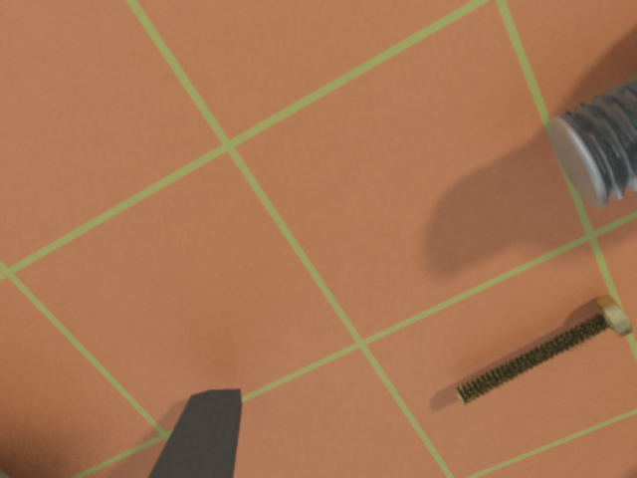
Question: what sideways move puts the gripper in line with the spot at column 628, row 420? Use inches. A rough figure will do.
Answer: right by 1 inch

Question: Is the tool tip closer to the spot at column 531, row 150 or the spot at column 530, row 414?
Answer: the spot at column 530, row 414

